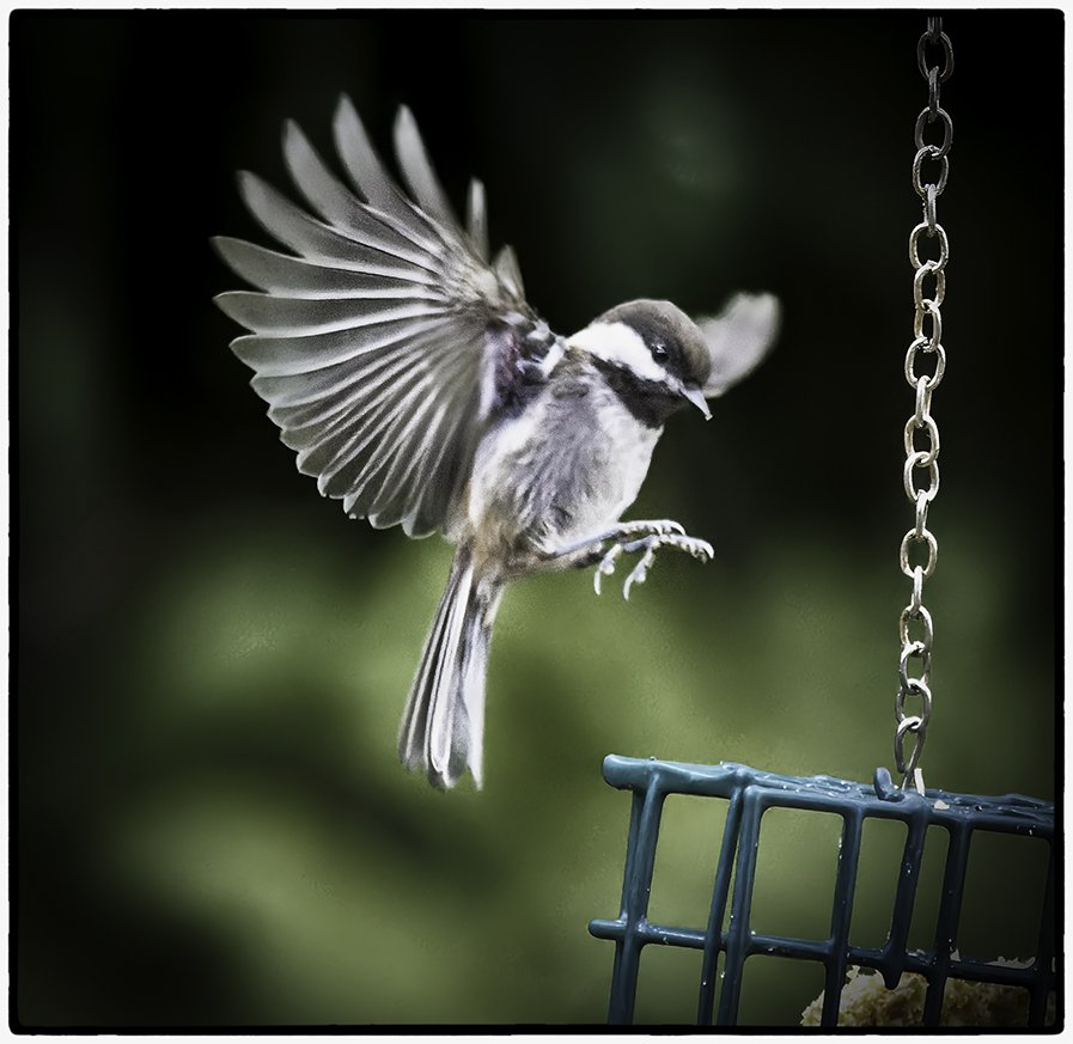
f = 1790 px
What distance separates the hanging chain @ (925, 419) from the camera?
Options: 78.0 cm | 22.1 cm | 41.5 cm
41.5 cm
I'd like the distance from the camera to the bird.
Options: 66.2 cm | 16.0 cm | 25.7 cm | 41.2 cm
41.2 cm
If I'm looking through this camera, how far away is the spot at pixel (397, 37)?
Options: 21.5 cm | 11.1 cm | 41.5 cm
41.5 cm
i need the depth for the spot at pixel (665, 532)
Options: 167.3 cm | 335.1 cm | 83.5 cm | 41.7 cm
41.7 cm
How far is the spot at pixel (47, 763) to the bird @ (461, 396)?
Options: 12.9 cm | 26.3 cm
12.9 cm
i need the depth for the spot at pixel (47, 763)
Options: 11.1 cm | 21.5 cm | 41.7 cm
41.7 cm
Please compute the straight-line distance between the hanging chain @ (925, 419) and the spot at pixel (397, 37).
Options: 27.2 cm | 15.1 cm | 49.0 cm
15.1 cm
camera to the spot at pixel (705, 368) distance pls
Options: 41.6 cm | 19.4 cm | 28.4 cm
41.6 cm
